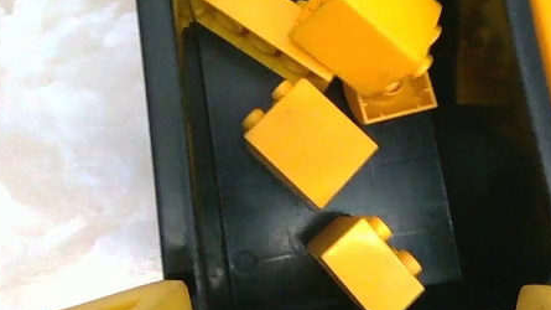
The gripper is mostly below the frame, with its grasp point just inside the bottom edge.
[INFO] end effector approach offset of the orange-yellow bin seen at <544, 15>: 8.6 centimeters.
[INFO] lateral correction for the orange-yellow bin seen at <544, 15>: Right.
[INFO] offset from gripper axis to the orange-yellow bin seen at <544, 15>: Right: 6.1 centimeters / up: 3.7 centimeters.
